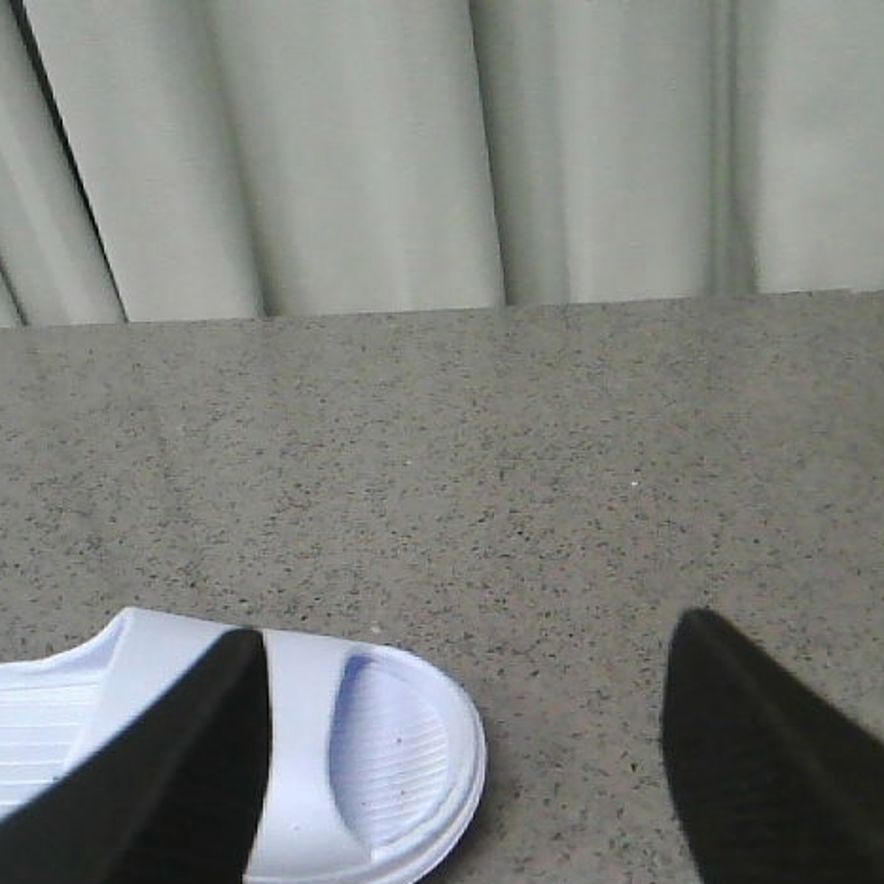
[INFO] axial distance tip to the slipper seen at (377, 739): 17 cm
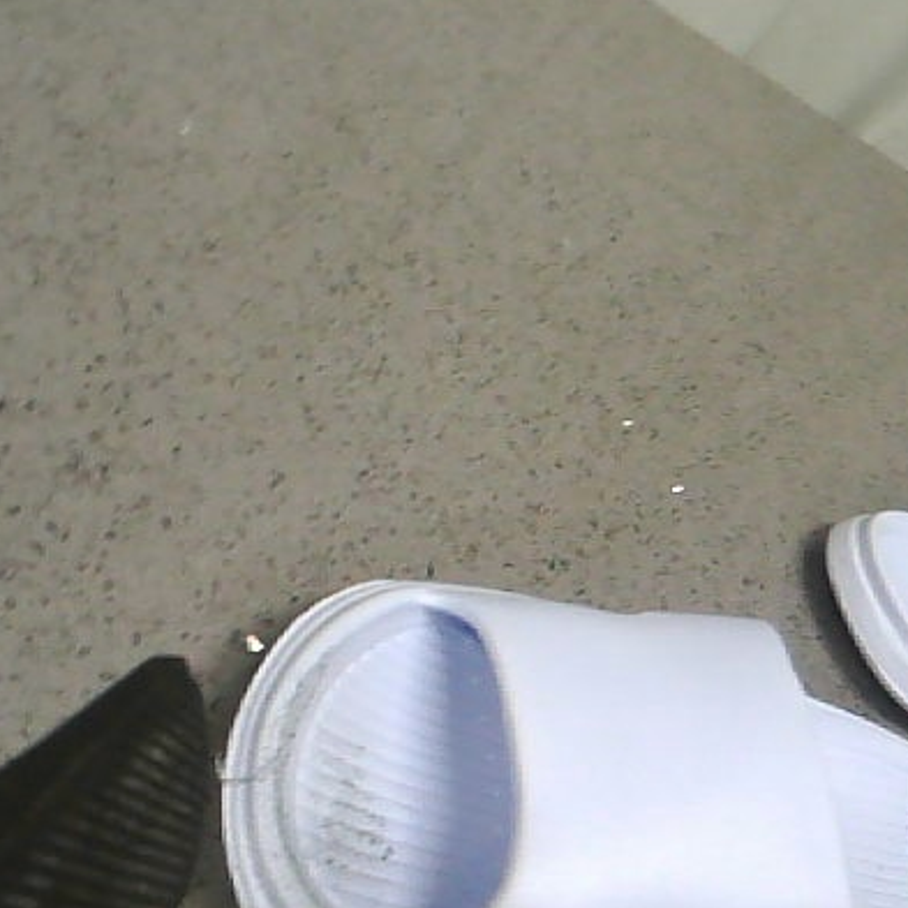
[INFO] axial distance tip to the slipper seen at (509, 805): 8 cm
